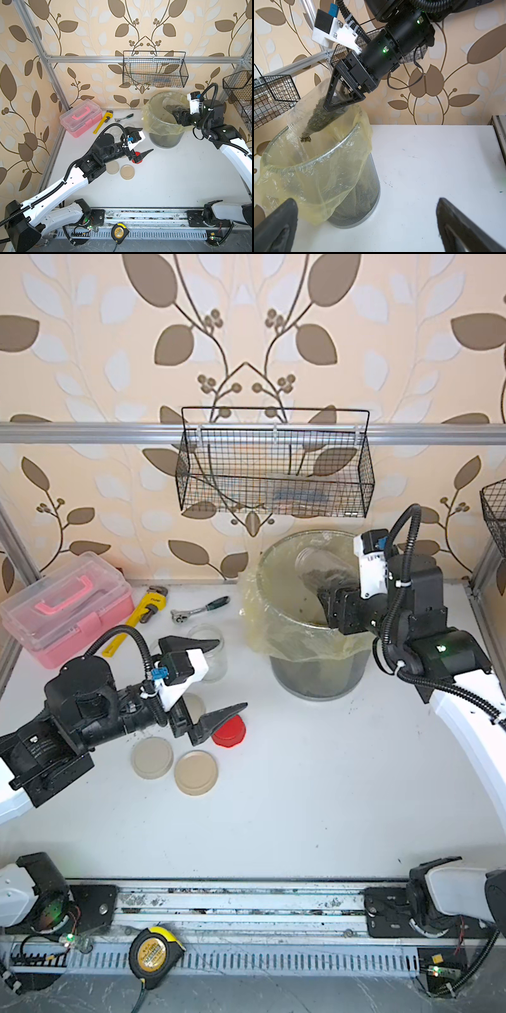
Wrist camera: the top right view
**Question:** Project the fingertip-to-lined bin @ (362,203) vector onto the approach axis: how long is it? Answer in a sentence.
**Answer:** The along-axis distance from the fingertips to the lined bin @ (362,203) works out to 199 mm.

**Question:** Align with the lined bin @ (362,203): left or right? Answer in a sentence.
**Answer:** To reach the lined bin @ (362,203), the hand has to go left.

